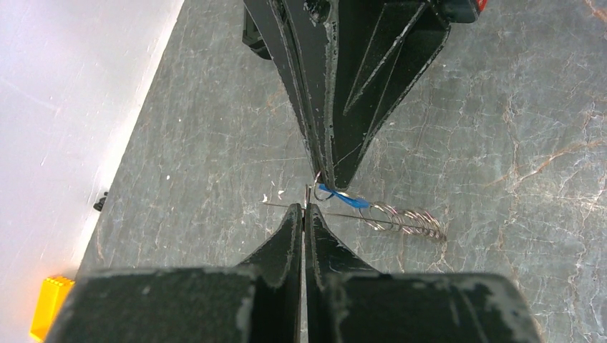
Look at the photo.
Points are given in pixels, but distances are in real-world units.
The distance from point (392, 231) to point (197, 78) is 40 centimeters.
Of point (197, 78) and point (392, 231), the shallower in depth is point (392, 231).
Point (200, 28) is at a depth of 54 centimeters.
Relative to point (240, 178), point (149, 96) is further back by 15 centimeters.
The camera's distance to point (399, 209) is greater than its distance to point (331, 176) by 19 centimeters.
